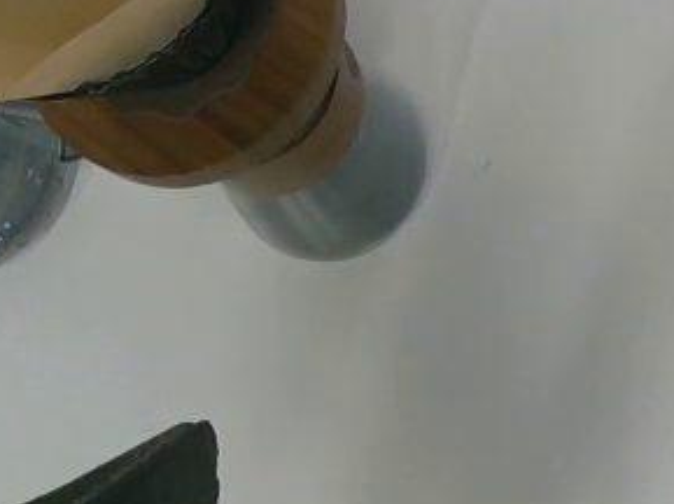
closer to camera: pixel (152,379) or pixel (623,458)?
Pixel (623,458).
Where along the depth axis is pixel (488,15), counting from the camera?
40.7 cm.
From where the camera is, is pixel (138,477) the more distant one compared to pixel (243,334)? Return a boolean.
False
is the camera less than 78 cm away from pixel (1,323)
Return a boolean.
True
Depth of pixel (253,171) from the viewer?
29.6 cm.
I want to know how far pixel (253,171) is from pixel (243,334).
12.9 cm.
